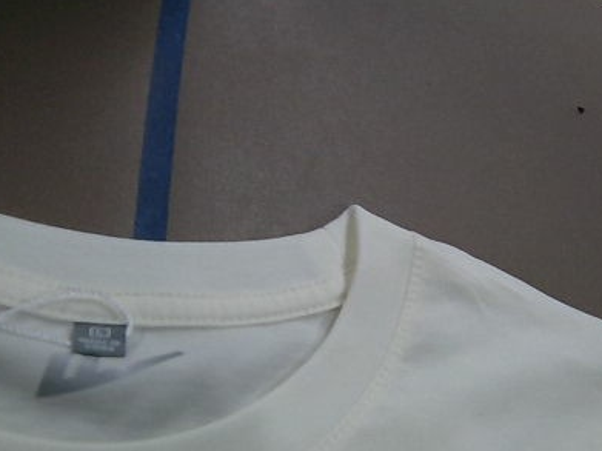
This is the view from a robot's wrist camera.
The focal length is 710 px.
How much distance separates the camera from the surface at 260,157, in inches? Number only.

9.9

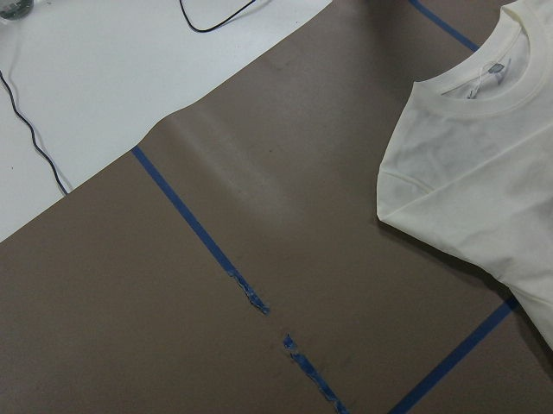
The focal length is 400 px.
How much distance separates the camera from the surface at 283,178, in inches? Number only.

17.8

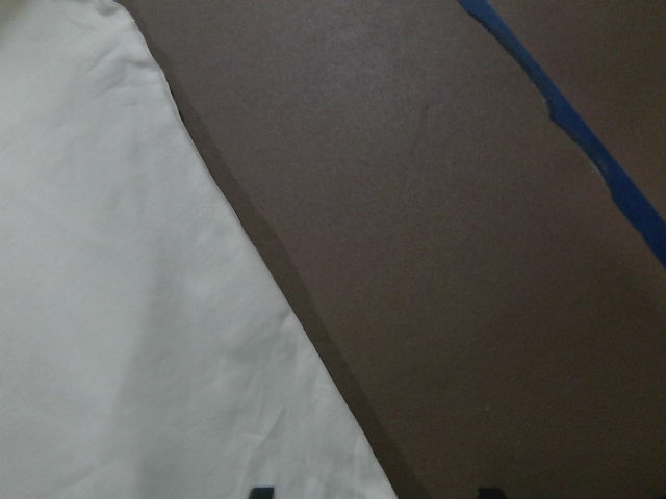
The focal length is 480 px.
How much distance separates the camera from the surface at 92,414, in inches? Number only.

8.3

